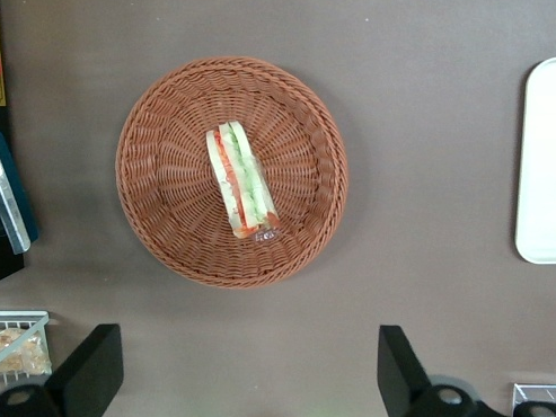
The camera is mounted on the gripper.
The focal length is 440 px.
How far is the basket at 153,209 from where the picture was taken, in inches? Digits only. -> 23.4
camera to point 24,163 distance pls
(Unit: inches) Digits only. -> 24.5
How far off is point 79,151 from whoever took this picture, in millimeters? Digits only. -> 610
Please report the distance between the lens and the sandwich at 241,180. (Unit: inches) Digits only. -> 21.0
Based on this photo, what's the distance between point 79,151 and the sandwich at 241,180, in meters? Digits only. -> 0.249
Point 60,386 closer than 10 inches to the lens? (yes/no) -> yes
